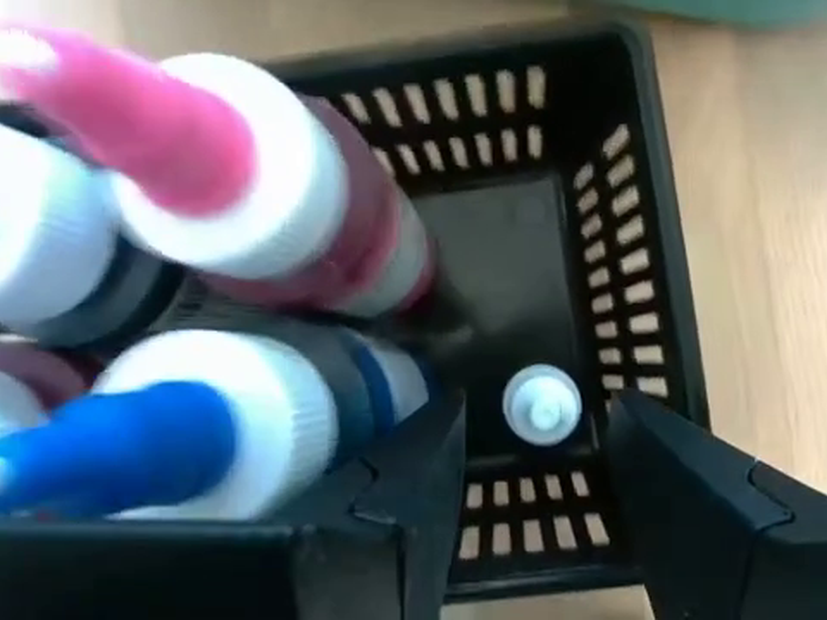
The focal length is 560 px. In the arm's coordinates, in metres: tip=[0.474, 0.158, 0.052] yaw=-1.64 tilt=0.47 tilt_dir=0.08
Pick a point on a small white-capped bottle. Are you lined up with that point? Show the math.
Small white-capped bottle: pixel (541, 409)
Where the gripper would land: (535, 410)
Error right in the image ≈ 0.001 m
Error up in the image ≈ 0.000 m
Image right, in the arm's axes = (cos(yaw), sin(yaw)) = (cos(-1.64), sin(-1.64)) = (-0.069, -0.998)
Image up, in the arm's axes = (-sin(yaw), cos(yaw)) = (0.998, -0.069)
Move = error right * image right + error up * image up = 0.001 * (-0.069, -0.998) + 0.000 * (0.998, -0.069) = (0.000, -0.001) m
New position = tip + move = (0.474, 0.158) + (0.000, -0.001) = (0.474, 0.157) m
Length of the move = sqrt(0.000^2 + (-0.001)^2) = 0.001 m
Lined up (within 0.02 m)? 0.001 < 0.02, so yes
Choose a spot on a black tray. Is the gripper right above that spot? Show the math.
Black tray: pixel (619, 259)
Where the gripper would land: (535, 410)
Error right in the image ≈ 0.020 m
Error up in the image ≈ 0.034 m
Image right, in the arm's axes = (cos(yaw), sin(yaw)) = (cos(-1.64), sin(-1.64)) = (-0.069, -0.998)
Image up, in the arm's axes = (-sin(yaw), cos(yaw)) = (0.998, -0.069)
Move = error right * image right + error up * image up = 0.020 * (-0.069, -0.998) + 0.034 * (0.998, -0.069) = (0.033, -0.022) m
New position = tip + move = (0.474, 0.158) + (0.033, -0.022) = (0.507, 0.136) m
Length of the move = sqrt(0.033^2 + (-0.022)^2) = 0.040 m
Lined up (within 0.02 m)? 0.040 >= 0.02, so no
